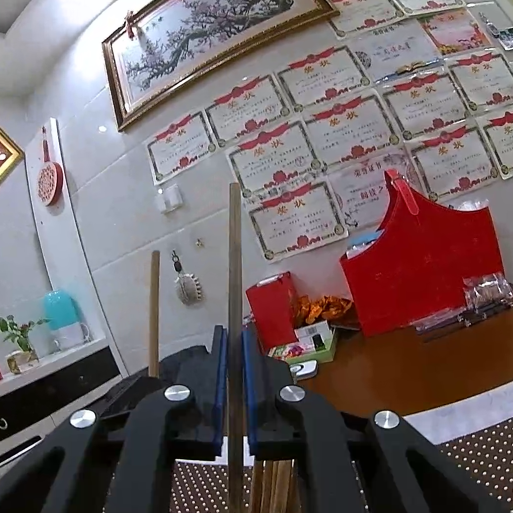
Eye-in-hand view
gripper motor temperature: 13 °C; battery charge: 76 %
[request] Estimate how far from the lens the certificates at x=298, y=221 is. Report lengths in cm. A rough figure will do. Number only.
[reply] 92
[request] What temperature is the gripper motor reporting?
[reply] The gripper motor is reporting 13 °C.
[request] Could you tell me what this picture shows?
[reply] A dark gripper points into a room where a cluttered brown tabletop with a red bag stands in front of a tiled wall covered in award certificates and a framed picture.
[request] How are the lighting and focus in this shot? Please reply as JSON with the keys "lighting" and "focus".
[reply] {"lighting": "bright indoor light", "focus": "mostly clear"}
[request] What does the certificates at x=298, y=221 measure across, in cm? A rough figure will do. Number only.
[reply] 26
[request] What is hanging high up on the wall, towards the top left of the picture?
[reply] It's a framed picture of a tree with branches.
